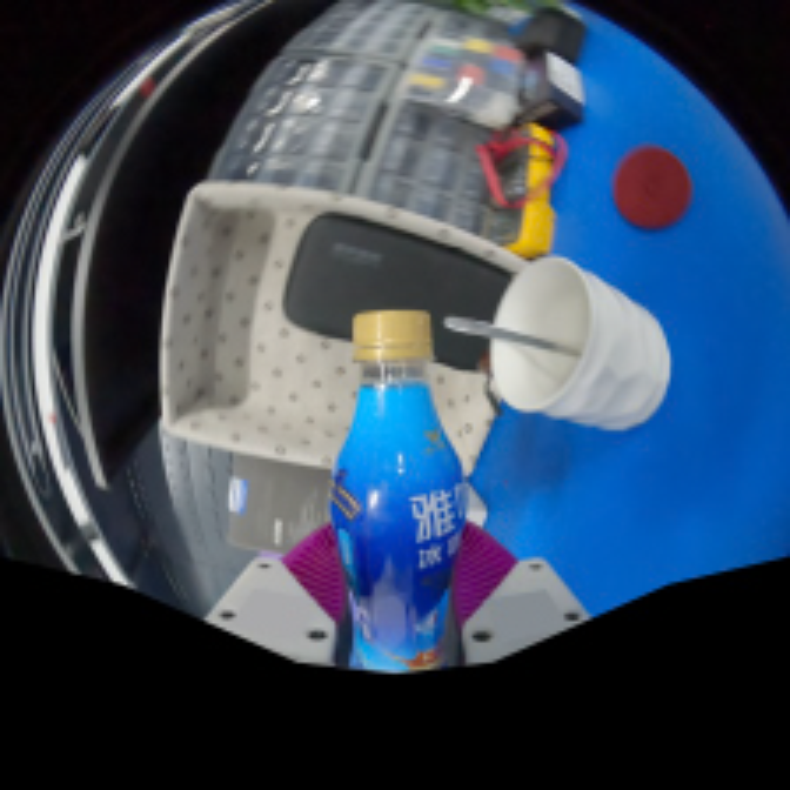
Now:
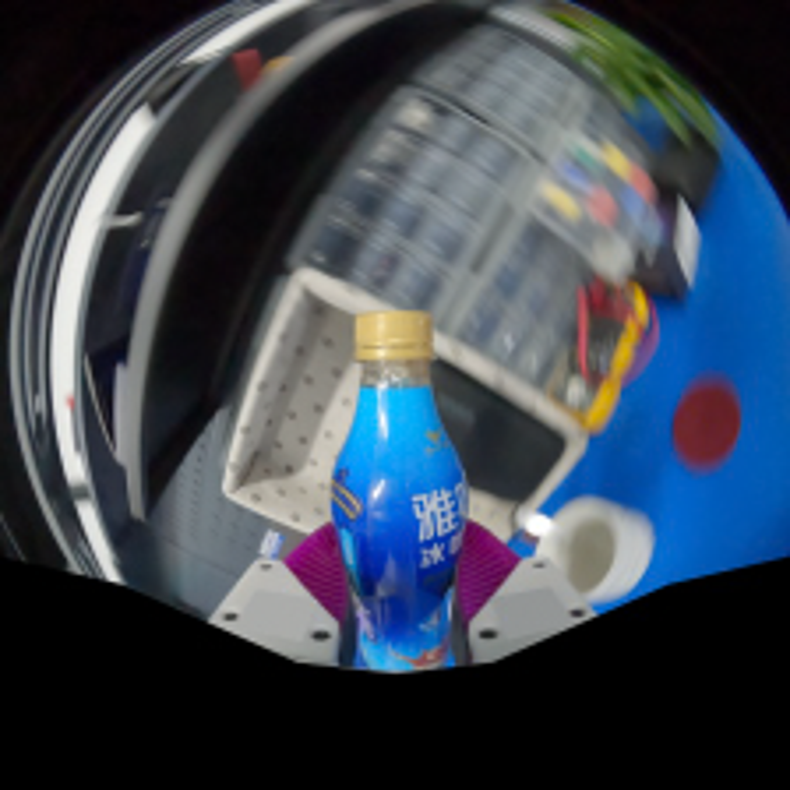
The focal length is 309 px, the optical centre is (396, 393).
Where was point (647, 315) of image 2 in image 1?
[551, 141]
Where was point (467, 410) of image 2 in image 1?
[371, 252]
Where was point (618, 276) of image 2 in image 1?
[506, 118]
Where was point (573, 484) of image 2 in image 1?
hidden
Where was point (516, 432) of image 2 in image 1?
[441, 268]
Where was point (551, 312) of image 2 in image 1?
[460, 176]
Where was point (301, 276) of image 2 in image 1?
[193, 189]
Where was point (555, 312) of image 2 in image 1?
[464, 175]
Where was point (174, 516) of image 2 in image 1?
[176, 525]
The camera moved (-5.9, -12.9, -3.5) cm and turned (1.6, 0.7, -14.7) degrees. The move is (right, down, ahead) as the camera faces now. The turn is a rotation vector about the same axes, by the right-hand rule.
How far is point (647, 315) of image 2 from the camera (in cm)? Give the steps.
Match in image 1: (551, 141)
Lens distortion: too large to triangulate
Depth by eye ≈ 25.7 cm
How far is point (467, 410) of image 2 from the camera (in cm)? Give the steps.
Match in image 1: (371, 252)
Lens distortion: too large to triangulate
Depth by eye ≈ 27.6 cm
